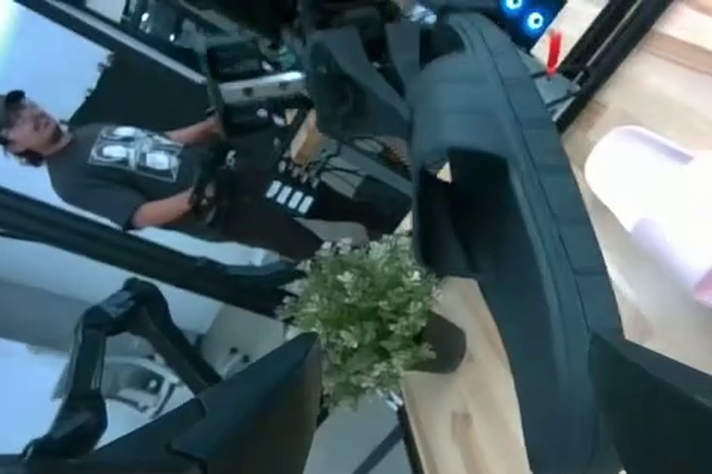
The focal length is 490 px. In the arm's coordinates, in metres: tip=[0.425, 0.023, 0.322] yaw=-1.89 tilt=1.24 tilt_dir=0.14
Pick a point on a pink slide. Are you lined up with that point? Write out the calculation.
Pink slide: pixel (699, 210)
Going straight down, the gripper lands: right of the image
Offset right in the image ~ -0.013 m
Offset up in the image ~ 0.213 m
Image right, in the arm's axes = (cos(yaw), sin(yaw)) = (cos(-1.89), sin(-1.89)) = (-0.314, -0.949)
Image up, in the arm's axes = (-sin(yaw), cos(yaw)) = (0.949, -0.314)
Move = offset right * image right + offset up * image up = -0.013 * (-0.314, -0.949) + 0.213 * (0.949, -0.314) = (0.206, -0.055) m
Goal = tip + move = (0.425, 0.023) + (0.206, -0.055) = (0.631, -0.032) m
Distance to move = sqrt(0.206**2 + (-0.055)**2) = 0.213 m
Lined up (within 0.02 m)? 0.213 >= 0.02, so no
